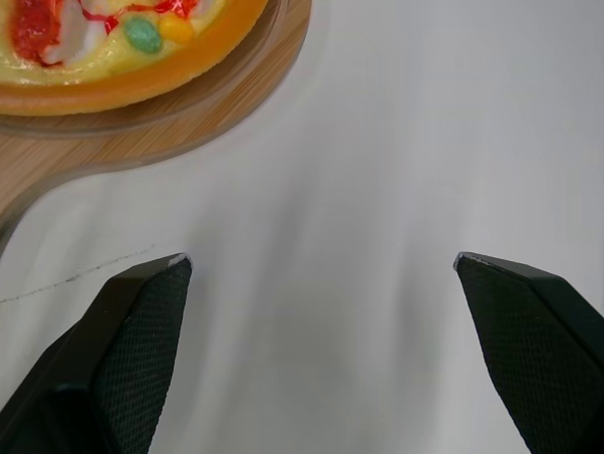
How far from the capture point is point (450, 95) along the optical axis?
8.00 inches

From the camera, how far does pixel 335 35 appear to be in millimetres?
187

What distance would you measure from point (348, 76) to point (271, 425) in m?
0.15

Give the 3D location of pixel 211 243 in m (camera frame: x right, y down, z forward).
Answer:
(-0.033, 0.006, 0.143)

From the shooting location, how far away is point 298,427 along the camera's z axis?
135 mm

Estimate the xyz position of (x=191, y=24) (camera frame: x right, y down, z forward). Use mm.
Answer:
(-38, -70, 134)

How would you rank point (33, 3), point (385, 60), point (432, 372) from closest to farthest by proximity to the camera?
point (33, 3)
point (432, 372)
point (385, 60)

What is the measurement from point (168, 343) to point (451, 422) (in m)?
0.12

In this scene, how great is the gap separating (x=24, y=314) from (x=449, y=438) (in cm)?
15.6

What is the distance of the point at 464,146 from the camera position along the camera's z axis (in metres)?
0.20

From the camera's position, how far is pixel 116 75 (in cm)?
12.3

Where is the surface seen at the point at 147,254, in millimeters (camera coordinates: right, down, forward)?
(-54, 10, 135)

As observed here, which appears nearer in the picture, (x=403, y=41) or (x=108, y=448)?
(x=108, y=448)

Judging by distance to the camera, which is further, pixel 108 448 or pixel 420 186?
pixel 420 186

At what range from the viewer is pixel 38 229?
0.416 feet

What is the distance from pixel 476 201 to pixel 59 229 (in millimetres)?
176

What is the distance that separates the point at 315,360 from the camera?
144mm

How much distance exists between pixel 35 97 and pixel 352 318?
0.13 m

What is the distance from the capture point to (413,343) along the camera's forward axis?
15.6 cm

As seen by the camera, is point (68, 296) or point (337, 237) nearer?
point (68, 296)

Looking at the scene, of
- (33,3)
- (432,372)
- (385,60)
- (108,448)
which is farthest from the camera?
(385,60)

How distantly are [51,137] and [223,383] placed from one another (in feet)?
0.33

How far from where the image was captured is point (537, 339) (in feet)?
0.23
